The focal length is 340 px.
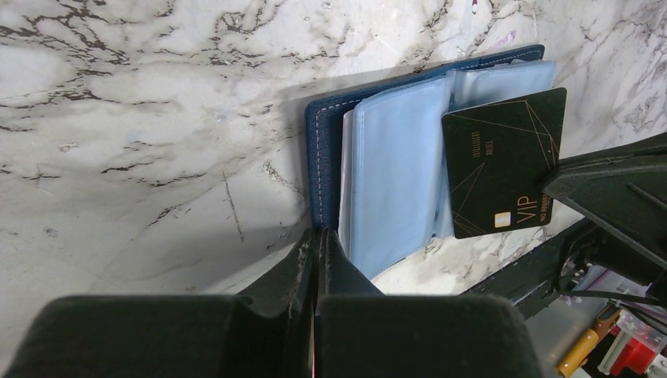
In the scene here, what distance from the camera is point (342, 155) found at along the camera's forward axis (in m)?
0.13

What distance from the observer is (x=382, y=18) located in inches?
5.14

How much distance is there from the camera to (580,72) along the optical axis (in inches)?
9.32

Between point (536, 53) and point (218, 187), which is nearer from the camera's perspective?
point (218, 187)

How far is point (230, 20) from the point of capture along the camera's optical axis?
102 millimetres

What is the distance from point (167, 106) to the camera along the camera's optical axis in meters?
0.10

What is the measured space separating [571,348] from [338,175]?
775mm

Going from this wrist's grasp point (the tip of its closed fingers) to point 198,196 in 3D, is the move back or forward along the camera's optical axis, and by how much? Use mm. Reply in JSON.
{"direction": "back", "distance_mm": 30}

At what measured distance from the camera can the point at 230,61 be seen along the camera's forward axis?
10.7cm

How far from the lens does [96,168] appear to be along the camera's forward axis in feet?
0.32

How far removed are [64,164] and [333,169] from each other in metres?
0.09

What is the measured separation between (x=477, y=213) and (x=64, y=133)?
18.3 centimetres

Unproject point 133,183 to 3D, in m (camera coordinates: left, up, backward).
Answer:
(0.064, 0.003, -0.106)

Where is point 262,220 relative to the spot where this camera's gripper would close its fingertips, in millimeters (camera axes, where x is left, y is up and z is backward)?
(23, 8, 10)

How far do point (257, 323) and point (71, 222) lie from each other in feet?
0.30

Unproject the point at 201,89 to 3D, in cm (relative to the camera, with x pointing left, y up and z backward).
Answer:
(4.2, 3.2, -10.5)

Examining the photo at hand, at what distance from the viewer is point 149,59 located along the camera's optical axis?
3.73 inches

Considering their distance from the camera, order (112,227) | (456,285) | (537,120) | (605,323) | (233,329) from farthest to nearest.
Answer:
(605,323) > (456,285) > (537,120) > (112,227) > (233,329)

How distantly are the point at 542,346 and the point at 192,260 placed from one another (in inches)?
23.16

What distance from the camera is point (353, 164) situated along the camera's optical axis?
5.30 inches

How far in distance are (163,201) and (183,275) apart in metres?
0.03

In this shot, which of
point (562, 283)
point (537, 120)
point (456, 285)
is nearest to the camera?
point (537, 120)

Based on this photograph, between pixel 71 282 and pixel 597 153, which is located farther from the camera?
pixel 597 153

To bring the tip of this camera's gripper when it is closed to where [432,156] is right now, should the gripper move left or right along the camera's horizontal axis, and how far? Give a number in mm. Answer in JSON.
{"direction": "right", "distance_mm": 53}

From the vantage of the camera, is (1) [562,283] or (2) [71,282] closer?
(2) [71,282]

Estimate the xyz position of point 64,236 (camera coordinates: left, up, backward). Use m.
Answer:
(0.082, -0.013, -0.101)

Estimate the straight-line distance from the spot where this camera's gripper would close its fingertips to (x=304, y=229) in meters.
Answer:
0.009
